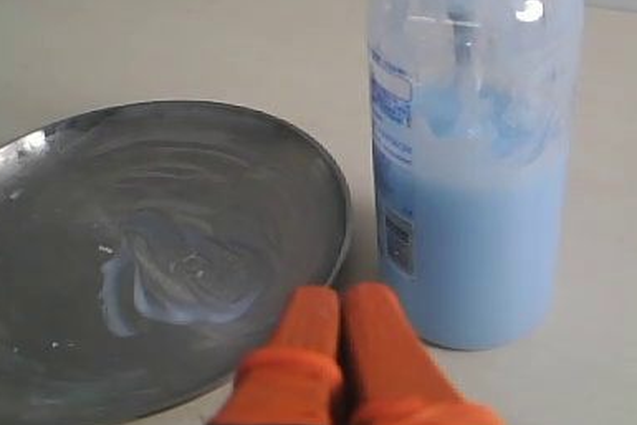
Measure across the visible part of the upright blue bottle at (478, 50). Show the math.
Actual size ≈ 8.4 cm
Edges: (369, 56), (580, 45)
Size in pixels = √((580 − 369)² + (56 − 45)²) = 211 px
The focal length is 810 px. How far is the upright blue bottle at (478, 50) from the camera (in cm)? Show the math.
Depth = focal length × actual size / size in pixels = 810 × 8.4 / 211 = 32.2 cm
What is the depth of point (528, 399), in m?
0.368
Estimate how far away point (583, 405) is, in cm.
36.3
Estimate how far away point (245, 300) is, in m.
0.430
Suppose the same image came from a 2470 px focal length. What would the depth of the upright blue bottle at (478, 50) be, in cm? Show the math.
Depth = focal length × actual size / size in pixels = 2470 × 8.4 / 211 = 98.3 cm
